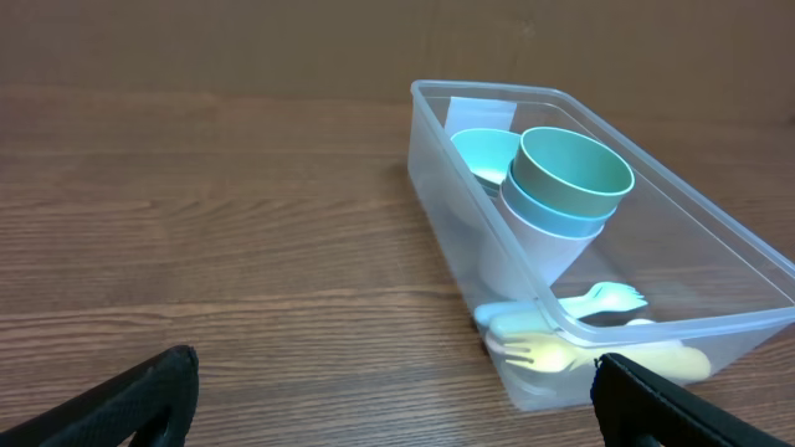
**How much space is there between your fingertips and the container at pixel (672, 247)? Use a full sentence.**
The separation between the fingertips and the container at pixel (672, 247) measures 32 cm.

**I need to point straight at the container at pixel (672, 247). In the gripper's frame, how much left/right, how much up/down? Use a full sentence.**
To center the container at pixel (672, 247) on the tool axis, the gripper moves 22 cm right and 9 cm down.

